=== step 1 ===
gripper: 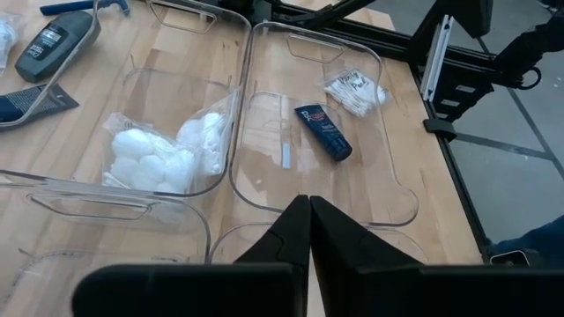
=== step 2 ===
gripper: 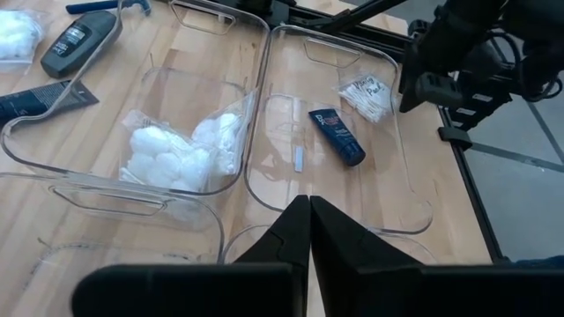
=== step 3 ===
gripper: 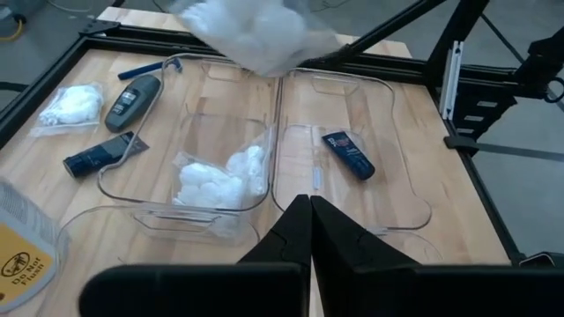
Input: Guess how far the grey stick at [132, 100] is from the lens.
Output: 452 mm
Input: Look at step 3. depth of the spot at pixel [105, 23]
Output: 607 mm
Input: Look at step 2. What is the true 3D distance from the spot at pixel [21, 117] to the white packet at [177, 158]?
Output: 191 mm
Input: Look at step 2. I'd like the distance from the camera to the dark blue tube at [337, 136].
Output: 393 mm
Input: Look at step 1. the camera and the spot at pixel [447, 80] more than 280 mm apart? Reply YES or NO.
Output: YES
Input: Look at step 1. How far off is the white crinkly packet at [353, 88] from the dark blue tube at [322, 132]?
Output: 121 mm
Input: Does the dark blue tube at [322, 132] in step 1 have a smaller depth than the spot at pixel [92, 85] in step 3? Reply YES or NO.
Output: YES
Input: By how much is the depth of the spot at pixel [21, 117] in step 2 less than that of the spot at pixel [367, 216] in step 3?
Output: 105 mm
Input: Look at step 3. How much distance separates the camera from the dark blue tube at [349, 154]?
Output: 449 mm
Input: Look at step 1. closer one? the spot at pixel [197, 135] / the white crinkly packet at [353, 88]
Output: the spot at pixel [197, 135]
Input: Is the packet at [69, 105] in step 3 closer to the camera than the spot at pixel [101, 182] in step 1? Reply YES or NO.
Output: NO
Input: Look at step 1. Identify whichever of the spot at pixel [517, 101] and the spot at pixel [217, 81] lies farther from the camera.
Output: the spot at pixel [517, 101]
